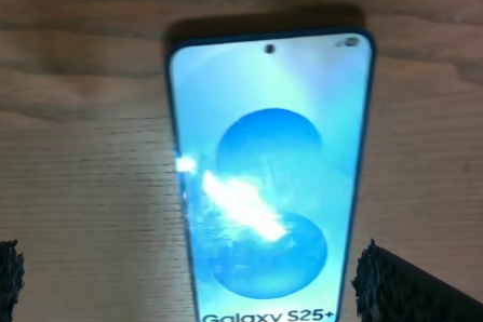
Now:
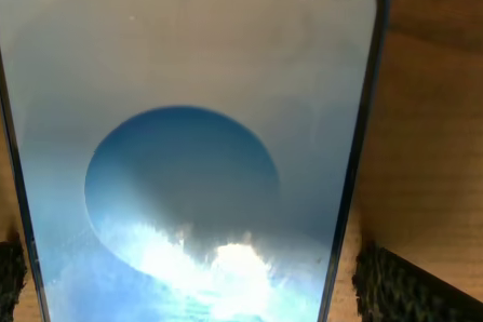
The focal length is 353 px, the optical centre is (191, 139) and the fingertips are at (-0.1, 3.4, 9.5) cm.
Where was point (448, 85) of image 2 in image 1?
[414, 81]
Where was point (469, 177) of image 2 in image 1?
[431, 131]
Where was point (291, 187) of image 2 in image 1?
[327, 140]
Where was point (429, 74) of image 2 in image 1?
[402, 76]
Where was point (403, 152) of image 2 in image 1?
[392, 121]
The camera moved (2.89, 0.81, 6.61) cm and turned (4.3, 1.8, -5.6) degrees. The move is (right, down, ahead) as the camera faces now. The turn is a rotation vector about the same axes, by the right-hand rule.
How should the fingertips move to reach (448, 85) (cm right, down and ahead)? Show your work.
Match in image 1: (414, 81)
Lens distortion: small
Corrected for the turn = (414, 81) rotated by (-4.3, -1.8, 5.6) degrees = (400, 130)
Parallax in x = 400 - 448 = -48 px
Pixels from centre = 400 - 191 = 209 px
Depth = (focal length × move right - pixels from centre × move ahead) / parallax = (353 × 2.89 - 209 × 6.61) / (-48) = (1020.17 - 1381.49) / (-48) = -361.32 / (-48) = 7.5 cm
Right of the camera = (x - centre x) × depth / focal length = (448 - 191) × 7.5 / 353 = 5.5 cm
Down from the camera = (y - centre y) × depth / focal length = (85 - 139) × 7.5 / 353 = -1.1 cm
Offset = (right, down, depth) - fingertips = (5.5, -1.1, 7.5) - (-0.1, 3.4, 9.5) = (5.6, -4.5, -2.0) cm
Would the fingertips close on that exact spot? no
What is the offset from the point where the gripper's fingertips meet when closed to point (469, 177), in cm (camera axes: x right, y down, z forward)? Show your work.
Match in image 1: (431, 131)
Lens distortion: small
Corrected for the turn = (431, 131) rotated by (-4.3, -1.8, 5.6) degrees = (414, 180)
Parallax in x = 414 - 469 = -55 px
Pixels from centre = 414 - 191 = 223 px
Depth = (focal length × move right - pixels from centre × move ahead) / parallax = (353 × 2.89 - 223 × 6.61) / (-55) = (1020.17 - 1474.03) / (-55) = -453.86 / (-55) = 8.3 cm
Right of the camera = (x - centre x) × depth / focal length = (469 - 191) × 8.3 / 353 = 6.5 cm
Down from the camera = (y - centre y) × depth / focal length = (177 - 139) × 8.3 / 353 = 0.9 cm
Offset = (right, down, depth) - fingertips = (6.5, 0.9, 8.3) - (-0.1, 3.4, 9.5) = (6.6, -2.5, -1.2) cm
Would the fingertips close on that exact spot? no
